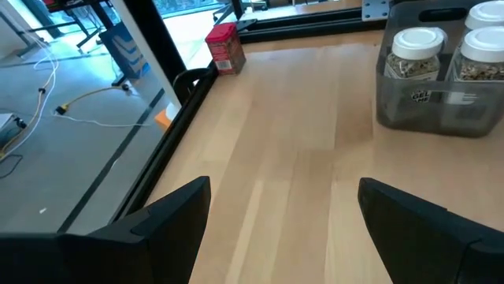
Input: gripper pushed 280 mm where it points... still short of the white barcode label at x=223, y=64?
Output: Yes.
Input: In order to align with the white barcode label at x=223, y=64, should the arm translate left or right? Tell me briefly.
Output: From what I can see, left.
